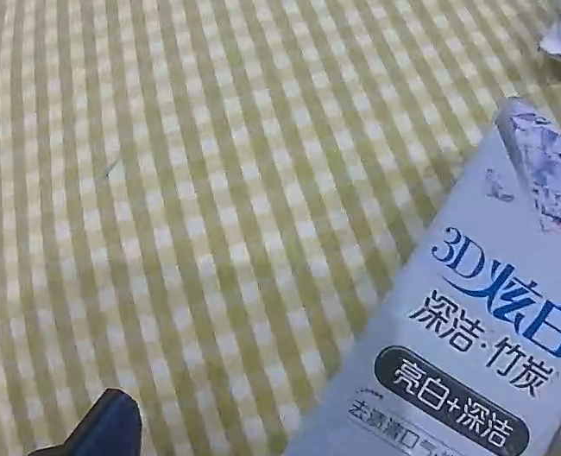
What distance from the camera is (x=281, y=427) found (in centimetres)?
13.1

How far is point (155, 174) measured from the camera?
161 mm

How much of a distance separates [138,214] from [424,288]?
3.52 inches

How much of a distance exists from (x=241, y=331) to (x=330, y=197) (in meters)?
0.046

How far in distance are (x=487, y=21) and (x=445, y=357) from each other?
5.43 inches

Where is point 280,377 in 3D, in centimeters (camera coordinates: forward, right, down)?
(13.6, -0.1, 3.9)

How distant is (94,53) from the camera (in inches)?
7.17

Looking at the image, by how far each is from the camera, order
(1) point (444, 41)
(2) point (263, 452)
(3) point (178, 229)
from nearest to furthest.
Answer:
(2) point (263, 452) → (3) point (178, 229) → (1) point (444, 41)

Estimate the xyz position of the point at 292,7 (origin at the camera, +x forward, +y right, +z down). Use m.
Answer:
(0.185, 0.002, -0.081)

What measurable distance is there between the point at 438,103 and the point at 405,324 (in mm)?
90

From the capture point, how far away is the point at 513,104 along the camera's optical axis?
123mm

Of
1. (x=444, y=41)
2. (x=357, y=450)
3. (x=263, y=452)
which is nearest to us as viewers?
(x=357, y=450)

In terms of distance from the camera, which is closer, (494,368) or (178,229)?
(494,368)

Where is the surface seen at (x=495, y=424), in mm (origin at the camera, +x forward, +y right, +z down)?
(97, 43, 40)

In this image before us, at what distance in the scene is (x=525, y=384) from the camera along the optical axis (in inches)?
3.91

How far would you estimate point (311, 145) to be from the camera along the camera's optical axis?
0.531 ft

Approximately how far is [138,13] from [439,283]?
153mm

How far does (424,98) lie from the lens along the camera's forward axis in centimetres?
16.7

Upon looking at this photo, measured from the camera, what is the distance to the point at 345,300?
0.143m

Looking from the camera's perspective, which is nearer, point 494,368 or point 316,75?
point 494,368

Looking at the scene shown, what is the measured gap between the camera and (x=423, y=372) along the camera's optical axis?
10.1 cm

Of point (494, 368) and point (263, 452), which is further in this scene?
point (263, 452)
